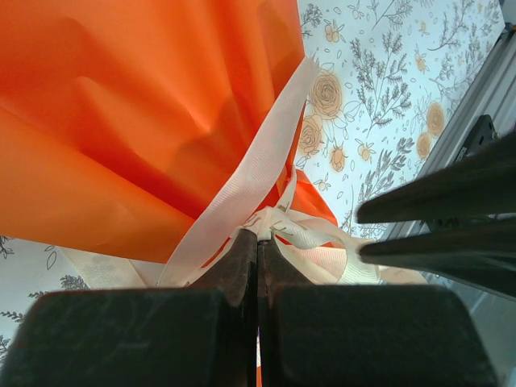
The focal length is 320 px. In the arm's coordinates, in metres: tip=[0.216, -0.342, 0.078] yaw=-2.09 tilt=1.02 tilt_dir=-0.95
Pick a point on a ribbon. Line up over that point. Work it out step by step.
Ribbon: pixel (258, 165)
Going straight down, the gripper lands at: (257, 233)
Offset right in the picture ≈ -0.006 m
Offset up in the picture ≈ 0.031 m
Picture right, in the arm's axes = (cos(yaw), sin(yaw)) = (cos(-2.09), sin(-2.09)) = (-0.496, -0.868)
Picture up, in the arm's axes = (-sin(yaw), cos(yaw)) = (0.868, -0.496)
Move = offset right · picture right + offset up · picture up = -0.006 · (-0.496, -0.868) + 0.031 · (0.868, -0.496) = (0.030, -0.010) m
Target = tip + move = (0.216, -0.342) + (0.030, -0.010) = (0.246, -0.352) m
Distance to move = √(0.030² + (-0.010)²) = 0.032 m
Lined up before the move (within 0.02 m)? 0.032 ≥ 0.02, so no
